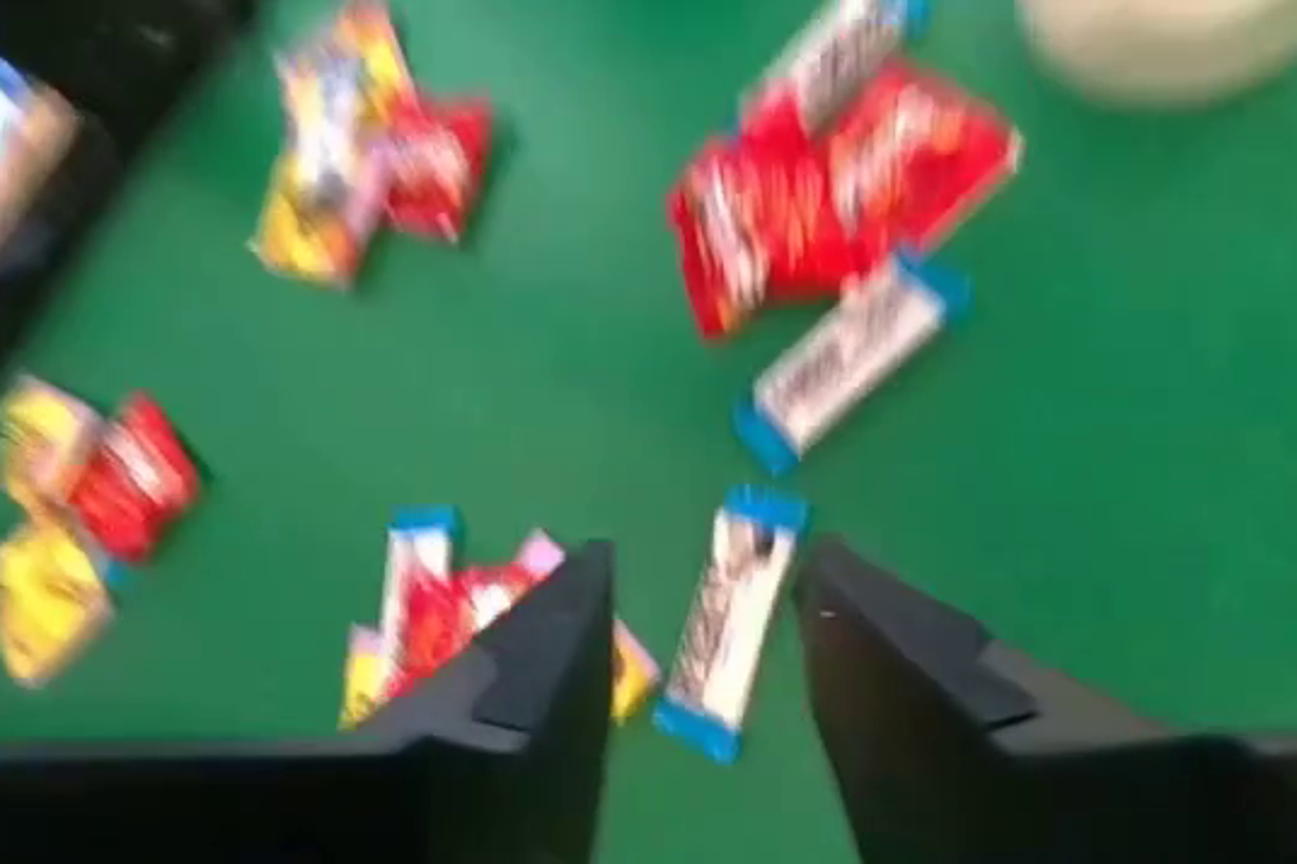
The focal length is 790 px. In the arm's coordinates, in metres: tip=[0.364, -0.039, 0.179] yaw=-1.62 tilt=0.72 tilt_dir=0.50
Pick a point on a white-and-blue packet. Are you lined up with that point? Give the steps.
White-and-blue packet: pixel (719, 625)
Spot straight below the gripper: (894, 607)
Offset right in the image: about -0.064 m
Offset up in the image: about -0.006 m
Image right, in the arm's axes = (cos(yaw), sin(yaw)) = (cos(-1.62), sin(-1.62)) = (-0.049, -0.999)
Image up, in the arm's axes = (-sin(yaw), cos(yaw)) = (0.999, -0.049)
Move = offset right * image right + offset up * image up = -0.064 * (-0.049, -0.999) + (-0.006) * (0.999, -0.049) = (-0.003, 0.064) m
New position = tip + move = (0.364, -0.039) + (-0.003, 0.064) = (0.361, 0.025) m
Length of the move = sqrt((-0.003)^2 + 0.064^2) = 0.064 m
Lined up (within 0.02 m)? 0.064 >= 0.02, so no
